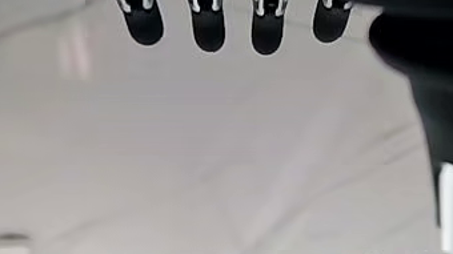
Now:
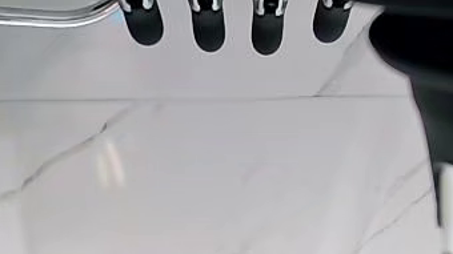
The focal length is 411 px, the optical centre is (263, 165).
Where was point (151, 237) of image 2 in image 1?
[116, 137]
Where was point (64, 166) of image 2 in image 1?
[31, 38]
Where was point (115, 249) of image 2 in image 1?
[75, 141]
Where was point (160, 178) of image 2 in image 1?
[138, 77]
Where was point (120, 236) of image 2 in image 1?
[83, 129]
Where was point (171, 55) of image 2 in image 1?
out of view
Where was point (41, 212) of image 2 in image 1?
out of view
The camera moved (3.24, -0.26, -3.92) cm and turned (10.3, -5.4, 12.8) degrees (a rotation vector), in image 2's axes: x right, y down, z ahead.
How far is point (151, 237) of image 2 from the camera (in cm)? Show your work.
Match in image 1: (116, 137)
Lens distortion: small
Corrected for the turn = (116, 137) rotated by (-10.3, 5.4, -12.8) degrees = (163, 239)
Shift in x = 163 - 151 = 12 px
Pixels from centre = 163 - 263 = -100 px
Depth = (focal length × move right - pixels from centre × move ahead) / shift = (411 × 3.24 - (-100) × (-3.92)) / 12 = (1331.64 - 392) / 12 = 939.64 / 12 = 78.3 cm
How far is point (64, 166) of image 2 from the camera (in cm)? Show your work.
Match in image 1: (31, 38)
Lens distortion: small
Corrected for the turn = (31, 38) rotated by (-10.3, 5.4, -12.8) degrees = (72, 165)
Shift in x = 72 - 64 = 8 px, too small to triangulate
Depth ≈ 64.2 cm
